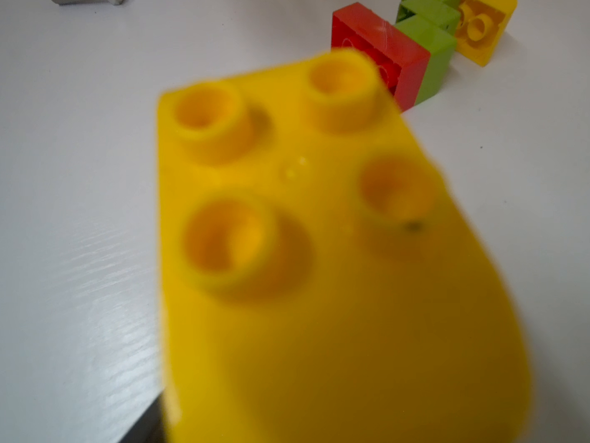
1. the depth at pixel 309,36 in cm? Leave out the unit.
20.8
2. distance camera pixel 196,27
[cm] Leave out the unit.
22.0
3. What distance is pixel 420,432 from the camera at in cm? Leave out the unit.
6.4
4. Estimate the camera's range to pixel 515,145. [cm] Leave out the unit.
15.4
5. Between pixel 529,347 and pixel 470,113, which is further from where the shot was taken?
pixel 470,113
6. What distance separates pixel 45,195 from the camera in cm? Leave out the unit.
14.9
